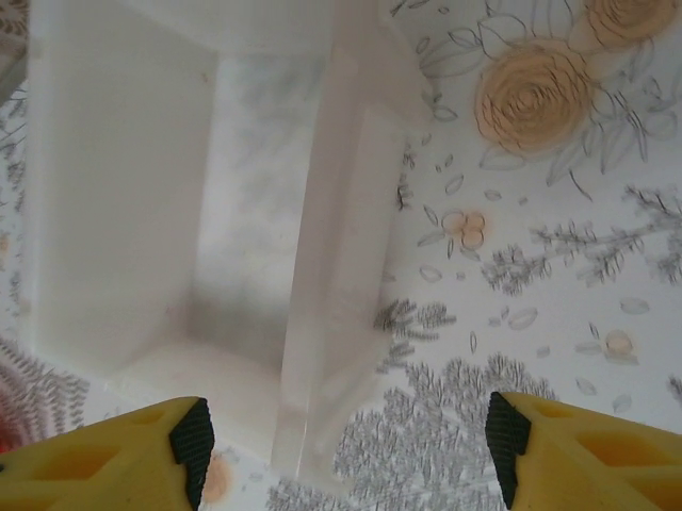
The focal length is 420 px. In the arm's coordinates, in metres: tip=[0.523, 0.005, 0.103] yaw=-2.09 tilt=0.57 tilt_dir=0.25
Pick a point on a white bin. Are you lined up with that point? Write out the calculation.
White bin: pixel (181, 114)
Where the gripper would land: (431, 332)
Offset right in the picture ≈ -0.110 m
Offset up in the picture ≈ 0.097 m
Picture right, in the arm's axes = (cos(yaw), sin(yaw)) = (cos(-2.09), sin(-2.09)) = (-0.496, -0.868)
Picture up, in the arm's axes = (-sin(yaw), cos(yaw)) = (0.868, -0.496)
Move = offset right × picture right + offset up × picture up = -0.110 × (-0.496, -0.868) + 0.097 × (0.868, -0.496) = (0.139, 0.047) m
Target = tip + move = (0.523, 0.005) + (0.139, 0.047) = (0.662, 0.052) m
Length of the move = √(0.139² + 0.047²) = 0.147 m
Lined up (within 0.02 m)? 0.147 ≥ 0.02, so no
